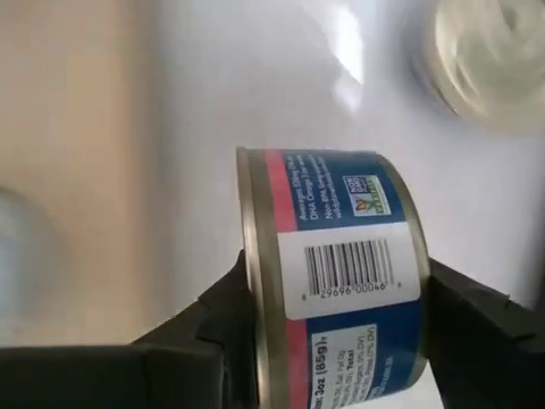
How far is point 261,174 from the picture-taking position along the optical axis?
90mm

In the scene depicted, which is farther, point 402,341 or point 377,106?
point 377,106

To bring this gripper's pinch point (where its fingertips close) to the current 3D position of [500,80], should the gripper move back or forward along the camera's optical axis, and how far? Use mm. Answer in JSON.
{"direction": "forward", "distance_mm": 61}

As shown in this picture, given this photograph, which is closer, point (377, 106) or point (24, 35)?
point (24, 35)

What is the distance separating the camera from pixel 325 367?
0.263 feet

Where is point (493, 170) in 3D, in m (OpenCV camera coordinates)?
(0.142, -0.022, 0.225)

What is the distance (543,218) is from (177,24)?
0.26 metres

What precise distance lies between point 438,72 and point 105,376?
186mm

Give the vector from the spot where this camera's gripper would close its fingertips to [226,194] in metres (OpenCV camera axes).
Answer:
(-0.050, -0.025, 0.133)

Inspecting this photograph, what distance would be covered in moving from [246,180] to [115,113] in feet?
0.40

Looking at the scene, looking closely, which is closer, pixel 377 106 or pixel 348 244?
pixel 348 244

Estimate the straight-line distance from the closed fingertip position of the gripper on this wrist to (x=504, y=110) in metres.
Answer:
0.13

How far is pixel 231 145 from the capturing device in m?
0.23

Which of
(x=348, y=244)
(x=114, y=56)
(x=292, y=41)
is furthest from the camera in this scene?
(x=292, y=41)

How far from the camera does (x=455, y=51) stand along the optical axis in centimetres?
16.8

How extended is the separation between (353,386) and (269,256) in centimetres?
3.8

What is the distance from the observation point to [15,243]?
19.1 centimetres

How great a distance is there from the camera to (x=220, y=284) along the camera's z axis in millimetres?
84

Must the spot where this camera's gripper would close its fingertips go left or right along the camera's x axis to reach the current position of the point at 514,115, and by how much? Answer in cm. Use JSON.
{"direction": "right", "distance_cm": 9.8}

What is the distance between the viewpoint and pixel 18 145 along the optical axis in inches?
7.54

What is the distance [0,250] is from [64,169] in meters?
0.05

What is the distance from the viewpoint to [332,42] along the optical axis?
0.21 meters

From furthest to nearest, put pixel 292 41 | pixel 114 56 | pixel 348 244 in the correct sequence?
pixel 292 41 → pixel 114 56 → pixel 348 244

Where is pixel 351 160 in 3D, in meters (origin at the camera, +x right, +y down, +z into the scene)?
(0.021, -0.012, 0.097)

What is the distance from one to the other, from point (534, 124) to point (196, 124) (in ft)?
0.60

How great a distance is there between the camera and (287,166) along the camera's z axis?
0.303ft

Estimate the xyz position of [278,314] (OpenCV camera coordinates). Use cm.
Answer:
(0.1, 2.3, 7.7)
